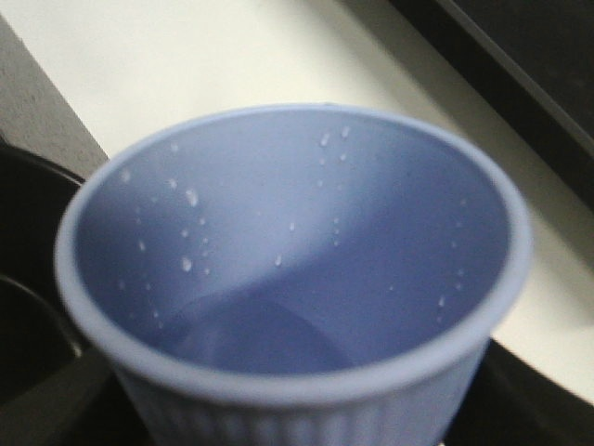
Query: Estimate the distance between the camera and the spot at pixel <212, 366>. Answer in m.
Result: 0.096 metres.
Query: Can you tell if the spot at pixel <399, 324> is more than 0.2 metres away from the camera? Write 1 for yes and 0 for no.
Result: 0
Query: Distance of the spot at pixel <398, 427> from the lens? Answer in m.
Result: 0.068 metres.
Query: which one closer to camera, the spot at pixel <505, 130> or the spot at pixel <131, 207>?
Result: The spot at pixel <131, 207>.
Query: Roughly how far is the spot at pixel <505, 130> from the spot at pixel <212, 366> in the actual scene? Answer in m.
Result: 0.304 metres.
